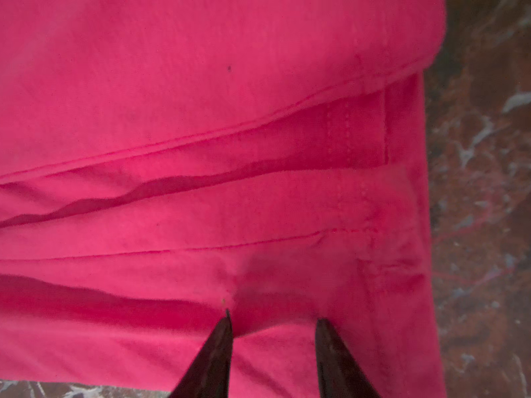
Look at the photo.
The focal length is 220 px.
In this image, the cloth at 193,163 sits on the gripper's left.
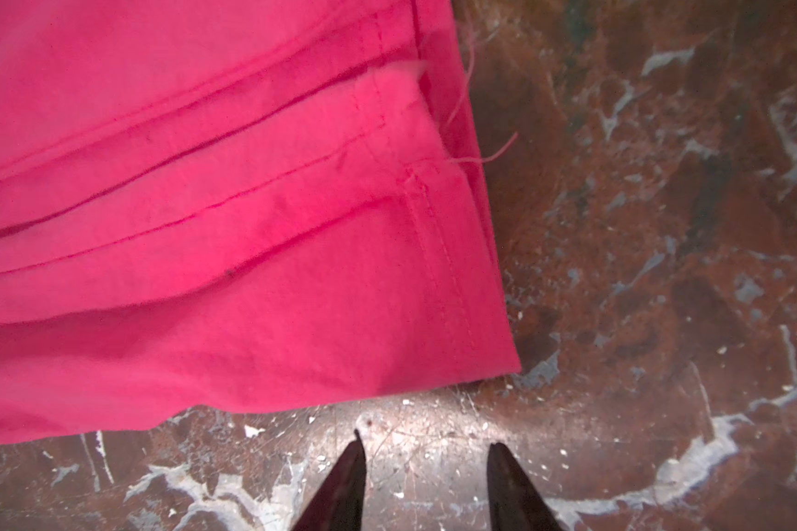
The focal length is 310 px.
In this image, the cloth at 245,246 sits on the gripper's left.
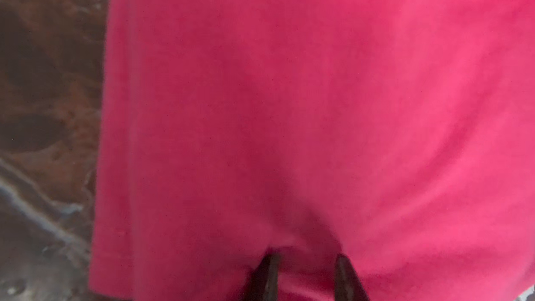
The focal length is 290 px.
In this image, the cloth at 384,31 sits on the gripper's right.
